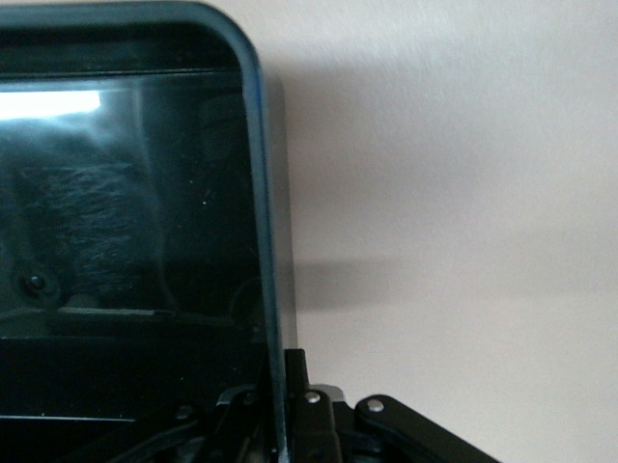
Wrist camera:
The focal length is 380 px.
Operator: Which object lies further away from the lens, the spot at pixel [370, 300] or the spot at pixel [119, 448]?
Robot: the spot at pixel [370, 300]
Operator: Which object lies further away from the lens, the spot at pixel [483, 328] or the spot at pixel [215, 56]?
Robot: the spot at pixel [483, 328]
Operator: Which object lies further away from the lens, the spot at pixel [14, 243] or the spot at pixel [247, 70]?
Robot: the spot at pixel [14, 243]
